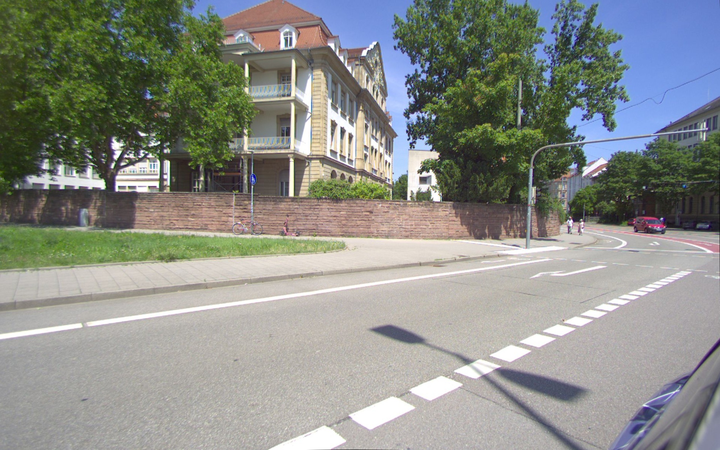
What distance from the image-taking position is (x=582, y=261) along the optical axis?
526 inches

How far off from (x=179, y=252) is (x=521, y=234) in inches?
919

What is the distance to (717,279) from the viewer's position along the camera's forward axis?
971 centimetres

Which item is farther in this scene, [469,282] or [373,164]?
[373,164]

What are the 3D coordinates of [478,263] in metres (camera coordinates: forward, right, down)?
(12.82, 4.25, 1.42)

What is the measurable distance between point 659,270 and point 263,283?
11.7 m

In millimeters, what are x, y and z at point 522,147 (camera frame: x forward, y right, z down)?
(25007, 11266, -4758)

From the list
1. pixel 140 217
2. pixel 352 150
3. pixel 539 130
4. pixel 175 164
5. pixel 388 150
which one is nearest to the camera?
pixel 539 130

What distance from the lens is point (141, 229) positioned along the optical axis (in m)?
22.5

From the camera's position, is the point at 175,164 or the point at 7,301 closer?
the point at 7,301

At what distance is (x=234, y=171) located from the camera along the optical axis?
36.0 m

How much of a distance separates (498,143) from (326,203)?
1074 cm

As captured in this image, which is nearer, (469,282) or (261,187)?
(469,282)

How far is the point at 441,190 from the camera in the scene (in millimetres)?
23779

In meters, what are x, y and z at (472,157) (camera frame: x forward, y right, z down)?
(24.80, 7.80, -4.03)

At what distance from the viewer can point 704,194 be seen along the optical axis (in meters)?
64.5

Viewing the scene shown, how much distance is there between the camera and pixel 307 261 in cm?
1119

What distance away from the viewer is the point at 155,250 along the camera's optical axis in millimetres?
10063

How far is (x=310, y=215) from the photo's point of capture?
2152 centimetres

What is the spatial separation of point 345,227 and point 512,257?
383 inches

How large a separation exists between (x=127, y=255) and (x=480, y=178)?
18.8 meters

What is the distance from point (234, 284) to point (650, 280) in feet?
33.0

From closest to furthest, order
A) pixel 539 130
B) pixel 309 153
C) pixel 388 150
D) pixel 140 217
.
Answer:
pixel 539 130 < pixel 140 217 < pixel 309 153 < pixel 388 150
